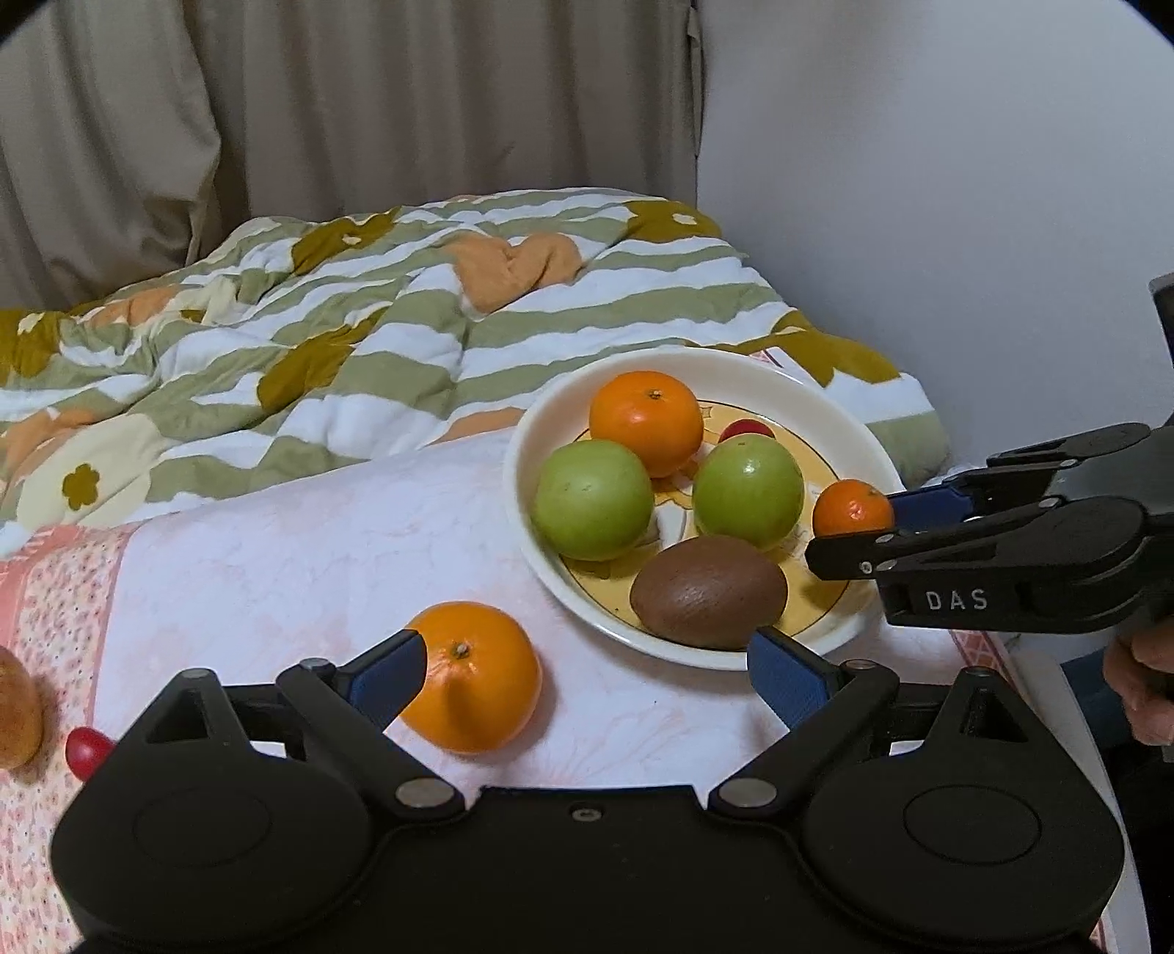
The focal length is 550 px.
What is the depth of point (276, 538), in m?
0.265
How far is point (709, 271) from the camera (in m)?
0.786
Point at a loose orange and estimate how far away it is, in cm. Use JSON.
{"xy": [474, 676], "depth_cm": 17.9}
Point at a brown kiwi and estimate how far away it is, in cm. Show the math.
Location: (709, 591)
Endpoints: (695, 647), (723, 535)
Apparent size = √((723 - 695)² + (647 - 535)²) = 115 px
Physical size ≈ 4.5 cm
Depth = focal length · physical size / apparent size = 550 · 4.5 / 115 = 21.5 cm
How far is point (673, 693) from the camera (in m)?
0.220
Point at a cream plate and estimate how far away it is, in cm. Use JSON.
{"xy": [518, 470], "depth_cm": 25.3}
